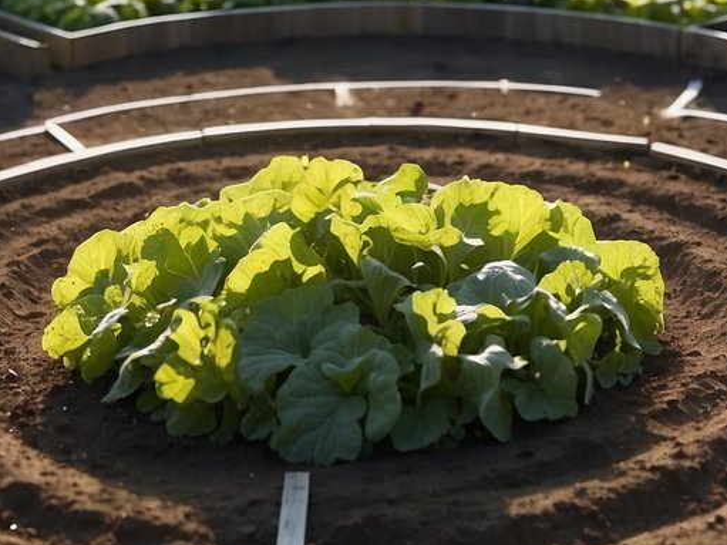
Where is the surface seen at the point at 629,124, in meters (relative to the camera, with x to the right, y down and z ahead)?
(1.74, -0.96, 11.15)

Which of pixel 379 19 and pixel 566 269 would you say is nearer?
pixel 566 269

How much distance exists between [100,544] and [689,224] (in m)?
4.23

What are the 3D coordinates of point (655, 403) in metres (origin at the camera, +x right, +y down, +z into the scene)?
(1.24, 0.55, 7.16)

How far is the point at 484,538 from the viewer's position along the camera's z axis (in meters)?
6.11

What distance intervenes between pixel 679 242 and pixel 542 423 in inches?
83.8

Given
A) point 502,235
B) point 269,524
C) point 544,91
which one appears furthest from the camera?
point 544,91

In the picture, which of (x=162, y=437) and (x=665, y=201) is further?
(x=665, y=201)

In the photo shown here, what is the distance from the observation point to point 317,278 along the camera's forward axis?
23.5 ft

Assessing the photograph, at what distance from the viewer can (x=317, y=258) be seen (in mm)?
7243

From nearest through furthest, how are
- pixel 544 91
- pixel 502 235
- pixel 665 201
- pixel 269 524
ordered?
pixel 269 524 → pixel 502 235 → pixel 665 201 → pixel 544 91

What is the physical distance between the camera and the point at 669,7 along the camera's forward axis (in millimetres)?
12916

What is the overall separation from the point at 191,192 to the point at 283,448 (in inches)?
129

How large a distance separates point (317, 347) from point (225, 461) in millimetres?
596

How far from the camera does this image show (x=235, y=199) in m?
7.79

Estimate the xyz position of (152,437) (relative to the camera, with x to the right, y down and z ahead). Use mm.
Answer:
(-876, 687, 7043)

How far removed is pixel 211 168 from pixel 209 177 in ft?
0.44

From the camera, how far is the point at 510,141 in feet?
34.5

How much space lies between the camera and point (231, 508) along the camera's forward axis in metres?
6.42

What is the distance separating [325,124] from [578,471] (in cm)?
453

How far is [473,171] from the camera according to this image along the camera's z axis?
9.97 m

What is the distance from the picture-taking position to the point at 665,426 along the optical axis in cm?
698

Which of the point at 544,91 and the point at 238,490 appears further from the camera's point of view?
the point at 544,91
